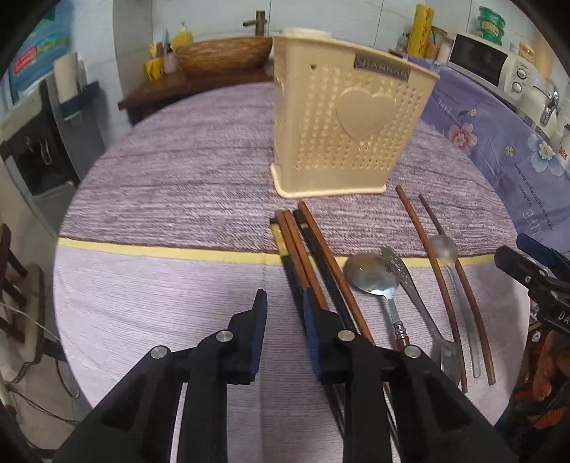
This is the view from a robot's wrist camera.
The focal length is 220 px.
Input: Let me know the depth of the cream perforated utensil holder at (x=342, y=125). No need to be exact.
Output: 15 cm
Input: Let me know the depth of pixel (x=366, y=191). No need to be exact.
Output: 23 cm
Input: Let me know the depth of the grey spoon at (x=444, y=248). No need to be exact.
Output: 20 cm
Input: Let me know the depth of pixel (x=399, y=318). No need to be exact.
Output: 14 cm
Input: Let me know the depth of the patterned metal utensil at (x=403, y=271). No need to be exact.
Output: 18 cm
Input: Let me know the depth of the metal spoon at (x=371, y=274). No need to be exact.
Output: 17 cm
